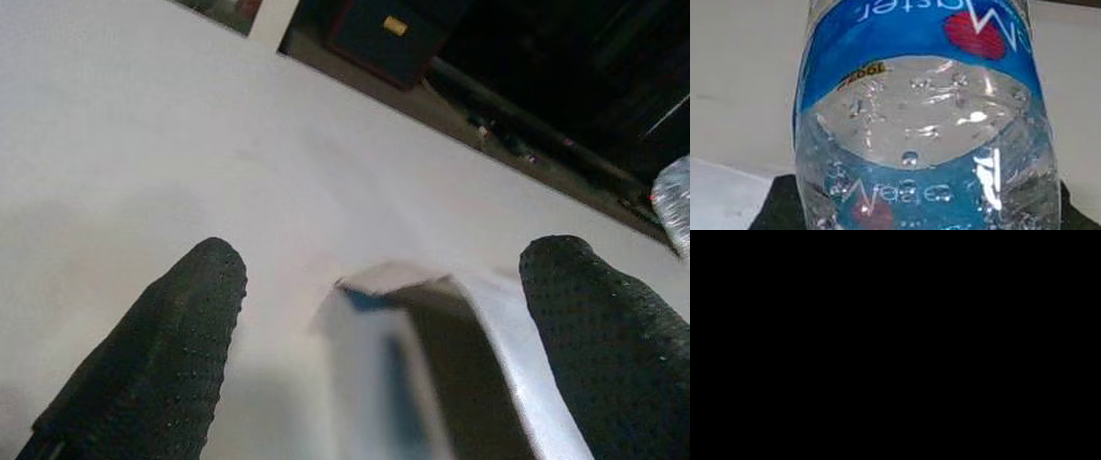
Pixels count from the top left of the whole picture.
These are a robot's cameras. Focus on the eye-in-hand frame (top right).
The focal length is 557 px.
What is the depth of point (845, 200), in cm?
7.3
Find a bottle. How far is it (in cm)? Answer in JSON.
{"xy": [923, 160], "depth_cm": 7.3}
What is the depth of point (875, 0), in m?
0.090
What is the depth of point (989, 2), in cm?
9.2
